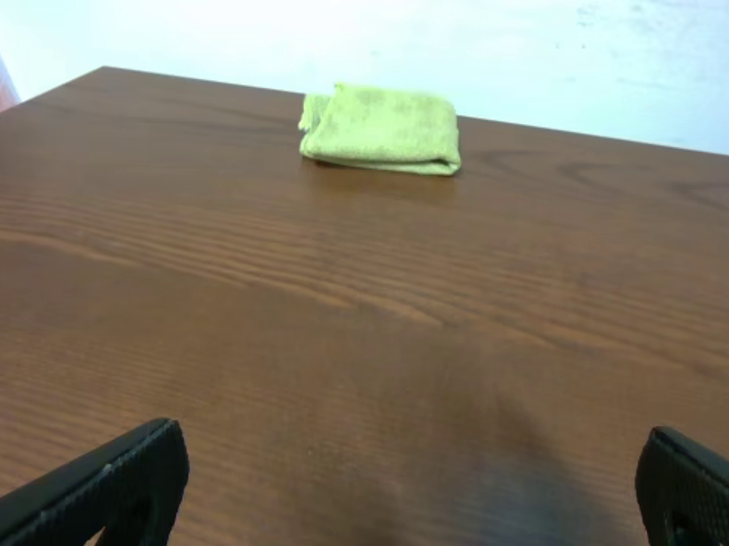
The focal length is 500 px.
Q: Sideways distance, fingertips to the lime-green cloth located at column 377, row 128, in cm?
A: left 3.0 centimeters
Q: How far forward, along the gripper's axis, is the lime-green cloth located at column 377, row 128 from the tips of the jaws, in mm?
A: 415 millimeters
